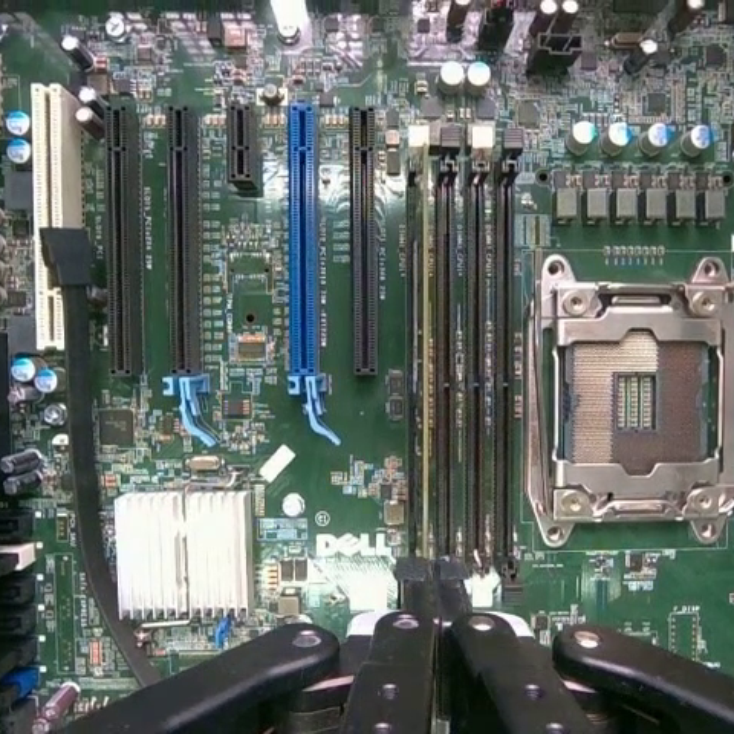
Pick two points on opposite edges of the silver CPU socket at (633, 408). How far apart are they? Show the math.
Real size ≈ 8.4 cm
Endpoints: (633, 285), (633, 522)
Apparent size = 522 - 285 = 237 px
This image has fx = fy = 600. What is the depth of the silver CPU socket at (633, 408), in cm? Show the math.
Distance = focal length × real size / apparent size = 600 × 8.4 / 237 = 21.3 cm
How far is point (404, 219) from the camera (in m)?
0.210
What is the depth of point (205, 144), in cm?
20.8
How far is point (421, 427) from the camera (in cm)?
21.2
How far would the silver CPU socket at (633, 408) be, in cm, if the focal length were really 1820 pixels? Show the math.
Distance = focal length × real size / apparent size = 1820 × 8.4 / 237 = 64.5 cm
